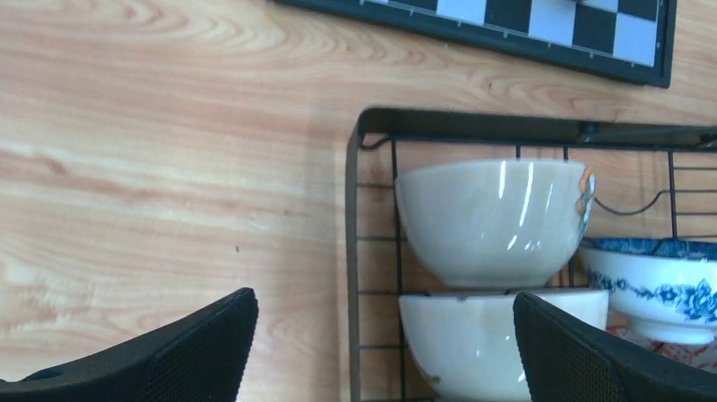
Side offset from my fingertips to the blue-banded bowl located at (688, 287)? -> That's 6.2 inches to the right.
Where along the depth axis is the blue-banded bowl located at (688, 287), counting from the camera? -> About 8.7 inches.
